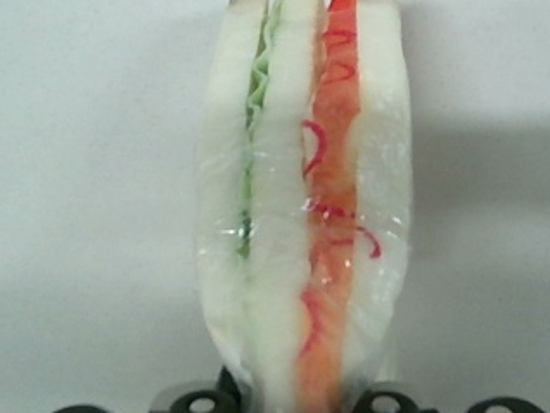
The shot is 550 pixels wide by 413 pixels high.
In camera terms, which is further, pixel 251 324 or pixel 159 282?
pixel 159 282

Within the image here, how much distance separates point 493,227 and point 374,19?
0.11 m

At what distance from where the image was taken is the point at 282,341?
4.87 inches

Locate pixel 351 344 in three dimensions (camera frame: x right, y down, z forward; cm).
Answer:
(1.4, 2.5, 12.3)

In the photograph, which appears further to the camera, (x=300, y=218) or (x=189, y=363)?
(x=189, y=363)

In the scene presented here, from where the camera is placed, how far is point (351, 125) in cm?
13.6

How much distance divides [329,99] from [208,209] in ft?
0.11

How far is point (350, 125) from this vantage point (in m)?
0.14

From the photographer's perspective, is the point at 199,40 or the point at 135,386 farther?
the point at 135,386

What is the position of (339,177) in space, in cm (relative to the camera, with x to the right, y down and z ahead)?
(1.3, -0.6, 13.2)

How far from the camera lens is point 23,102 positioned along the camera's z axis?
0.24m

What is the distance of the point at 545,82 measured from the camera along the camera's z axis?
0.723 feet

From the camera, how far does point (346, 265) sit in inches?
4.96

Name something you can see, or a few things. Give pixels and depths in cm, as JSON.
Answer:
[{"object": "sandwich", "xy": [308, 216], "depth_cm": 13.0}]

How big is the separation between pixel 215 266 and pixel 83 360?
0.519 ft

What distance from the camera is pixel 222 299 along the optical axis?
0.430ft

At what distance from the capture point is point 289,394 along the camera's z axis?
12.1cm
